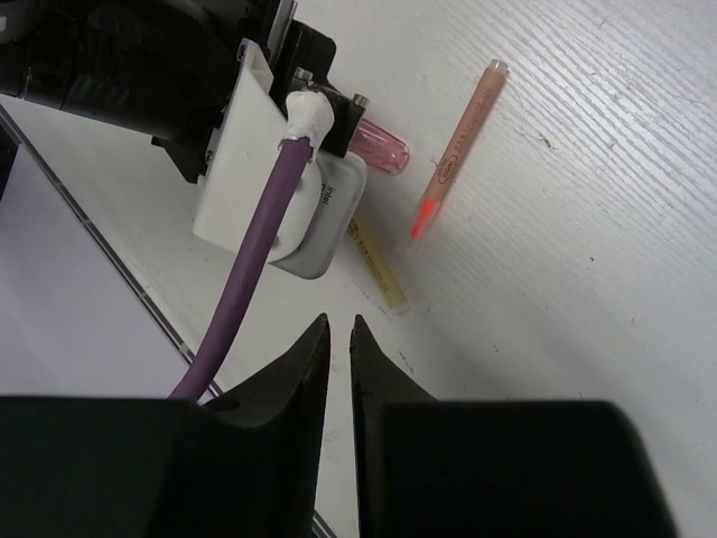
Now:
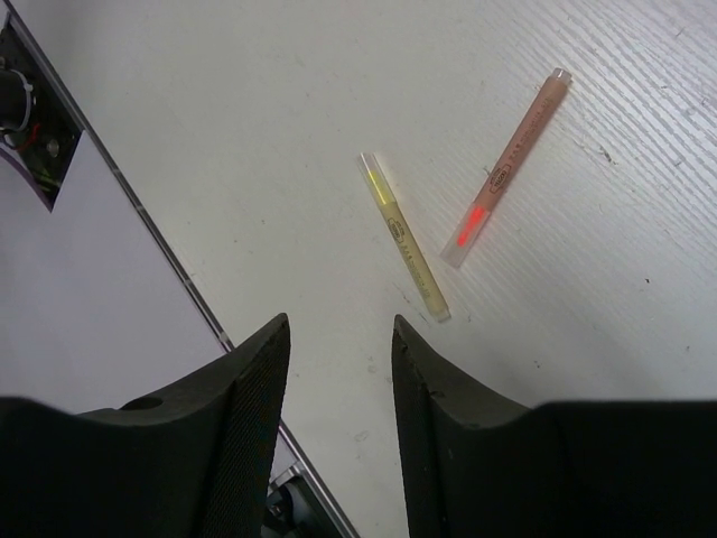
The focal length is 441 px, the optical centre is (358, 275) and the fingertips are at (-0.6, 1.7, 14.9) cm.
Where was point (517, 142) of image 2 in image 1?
[461, 133]
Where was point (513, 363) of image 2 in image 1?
[473, 349]
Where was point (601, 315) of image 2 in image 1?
[552, 295]
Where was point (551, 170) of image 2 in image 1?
[495, 159]
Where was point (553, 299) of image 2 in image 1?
[507, 284]
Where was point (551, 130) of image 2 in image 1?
[493, 119]
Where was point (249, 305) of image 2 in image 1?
[209, 314]
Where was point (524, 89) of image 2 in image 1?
[465, 80]
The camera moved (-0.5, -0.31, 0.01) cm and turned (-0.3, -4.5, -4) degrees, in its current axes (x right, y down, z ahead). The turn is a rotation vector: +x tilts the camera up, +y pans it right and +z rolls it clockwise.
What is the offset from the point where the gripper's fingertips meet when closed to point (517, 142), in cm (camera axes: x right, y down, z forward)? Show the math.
In image 1: (461, 133)
Lens distortion: small
Corrected for the turn = (461, 133) rotated by (0.3, 4.5, 4) degrees = (509, 136)
Shift in x = 509 - 517 = -8 px, too small to triangulate
Depth ≈ 23.9 cm
Right of the camera = (x - centre x) * depth / focal length = (517 - 358) * 23.9 / 441 = 8.6 cm
Down from the camera = (y - centre y) * depth / focal length = (142 - 275) * 23.9 / 441 = -7.2 cm
From the fingertips = (right, down, depth) - fingertips = (8.6, -7.2, 23.9) - (-0.6, 1.7, 14.9) = (9.2, -8.9, 9.0) cm
Between the fingers? no
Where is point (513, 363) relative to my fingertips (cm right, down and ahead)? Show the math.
In image 1: (473, 349)
Lens distortion: small
Corrected for the turn = (473, 349) rotated by (0.3, 4.5, 4) degrees = (505, 358)
Shift in x = 505 - 513 = -8 px, too small to triangulate
Depth ≈ 25.9 cm
Right of the camera = (x - centre x) * depth / focal length = (513 - 358) * 25.9 / 441 = 9.1 cm
Down from the camera = (y - centre y) * depth / focal length = (363 - 275) * 25.9 / 441 = 5.2 cm
From the fingertips = (right, down, depth) - fingertips = (9.1, 5.2, 25.9) - (-0.6, 1.7, 14.9) = (9.7, 3.5, 11.0) cm
Between the fingers? no
